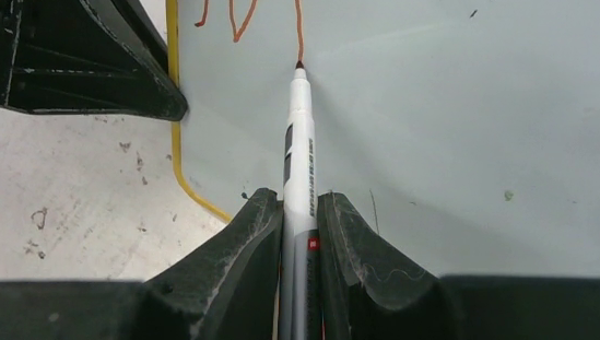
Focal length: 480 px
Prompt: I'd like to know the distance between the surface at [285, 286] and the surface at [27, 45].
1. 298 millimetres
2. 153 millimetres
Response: 2. 153 millimetres

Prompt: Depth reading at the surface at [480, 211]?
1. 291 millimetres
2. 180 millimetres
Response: 2. 180 millimetres

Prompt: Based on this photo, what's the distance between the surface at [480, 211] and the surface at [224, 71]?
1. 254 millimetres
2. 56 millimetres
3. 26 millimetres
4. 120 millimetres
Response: 4. 120 millimetres

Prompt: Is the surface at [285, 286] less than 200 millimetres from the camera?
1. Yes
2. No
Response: 1. Yes

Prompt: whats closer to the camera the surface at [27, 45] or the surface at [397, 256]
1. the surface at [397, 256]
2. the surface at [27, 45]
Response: 1. the surface at [397, 256]

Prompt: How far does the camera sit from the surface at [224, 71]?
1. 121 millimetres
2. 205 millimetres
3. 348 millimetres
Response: 2. 205 millimetres

